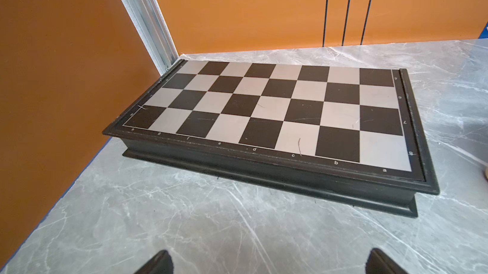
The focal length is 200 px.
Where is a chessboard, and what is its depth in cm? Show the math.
Position in the image: (325, 120)
Edges: (125, 110), (413, 127)
Apparent span = sqrt((413 - 125)^2 + (127 - 110)^2) = 289 px
True span ≈ 30.5 cm
Depth = focal length * true span / apparent span = 200 * 30.5 / 289 = 21.1 cm
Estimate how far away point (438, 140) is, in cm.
21.5
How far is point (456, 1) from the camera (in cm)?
33.8
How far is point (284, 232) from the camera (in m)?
0.17
